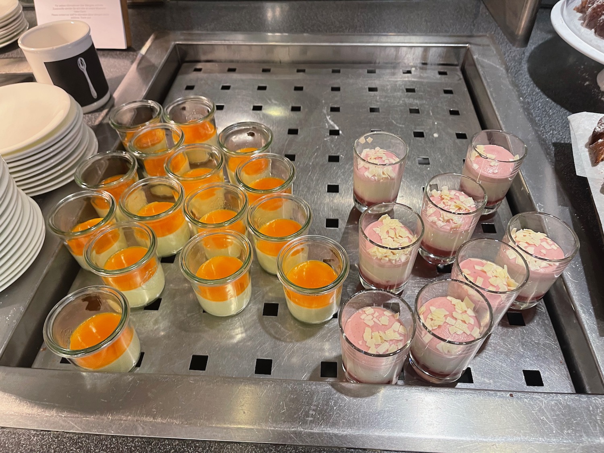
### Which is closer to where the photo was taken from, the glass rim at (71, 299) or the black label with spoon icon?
The glass rim

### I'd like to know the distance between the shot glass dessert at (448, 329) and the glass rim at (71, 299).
11.8 in

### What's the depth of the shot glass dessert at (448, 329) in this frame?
16.2 in

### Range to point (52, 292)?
19.2 in

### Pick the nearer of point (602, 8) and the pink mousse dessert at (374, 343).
The pink mousse dessert at (374, 343)

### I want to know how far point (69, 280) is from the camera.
19.9 in

